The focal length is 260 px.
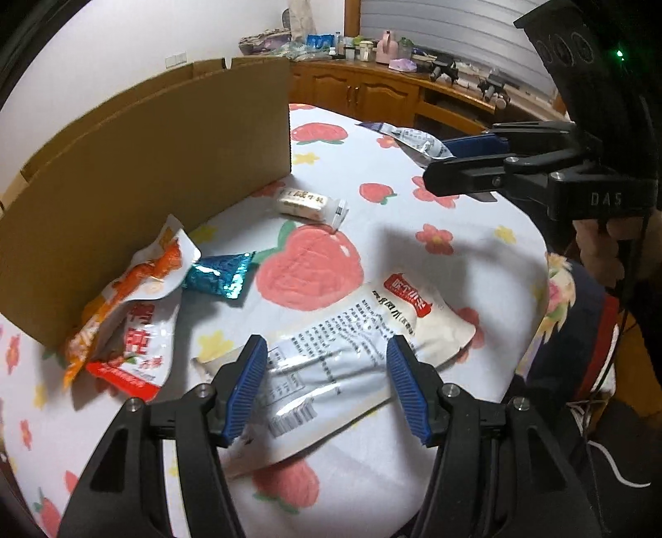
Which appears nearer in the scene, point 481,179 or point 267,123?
point 481,179

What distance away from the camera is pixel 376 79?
100.9 centimetres

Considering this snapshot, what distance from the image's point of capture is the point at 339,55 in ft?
3.978

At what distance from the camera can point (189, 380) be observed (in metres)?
0.137

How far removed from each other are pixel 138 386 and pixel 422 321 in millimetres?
184

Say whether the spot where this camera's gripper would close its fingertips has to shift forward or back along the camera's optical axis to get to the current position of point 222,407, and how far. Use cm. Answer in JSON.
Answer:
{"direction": "back", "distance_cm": 6.1}

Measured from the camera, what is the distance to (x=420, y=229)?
21.8cm

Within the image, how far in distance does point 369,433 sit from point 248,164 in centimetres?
22.9

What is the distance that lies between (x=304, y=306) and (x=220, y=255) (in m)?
0.078

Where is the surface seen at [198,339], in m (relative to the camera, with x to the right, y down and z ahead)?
(-0.089, 0.044, 0.153)

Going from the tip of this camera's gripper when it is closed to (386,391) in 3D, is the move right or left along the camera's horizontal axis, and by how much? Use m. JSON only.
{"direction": "right", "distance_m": 0.034}

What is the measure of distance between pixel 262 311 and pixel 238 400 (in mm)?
95

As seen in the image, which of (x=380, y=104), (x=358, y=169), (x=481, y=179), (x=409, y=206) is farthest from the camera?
(x=380, y=104)

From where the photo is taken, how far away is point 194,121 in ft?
0.453

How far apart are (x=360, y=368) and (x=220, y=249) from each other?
0.145 meters

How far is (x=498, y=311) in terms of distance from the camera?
0.561 ft

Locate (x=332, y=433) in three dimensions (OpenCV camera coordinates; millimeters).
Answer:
(2, 90, 125)

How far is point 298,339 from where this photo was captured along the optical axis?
6.05 inches

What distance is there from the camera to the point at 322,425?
122mm

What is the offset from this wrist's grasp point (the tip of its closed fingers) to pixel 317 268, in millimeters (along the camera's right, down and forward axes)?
(-8, -39, 60)

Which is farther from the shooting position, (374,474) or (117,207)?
(117,207)

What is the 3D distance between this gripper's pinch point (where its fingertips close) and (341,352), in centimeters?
1.9

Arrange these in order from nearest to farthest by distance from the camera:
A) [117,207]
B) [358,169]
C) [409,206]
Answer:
[117,207]
[409,206]
[358,169]

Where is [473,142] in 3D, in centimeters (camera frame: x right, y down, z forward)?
(10.1, -9.2, 13.9)

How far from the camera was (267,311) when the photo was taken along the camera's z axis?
0.169 meters

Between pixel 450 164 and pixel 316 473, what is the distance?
18.1cm

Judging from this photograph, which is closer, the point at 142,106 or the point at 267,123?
the point at 142,106
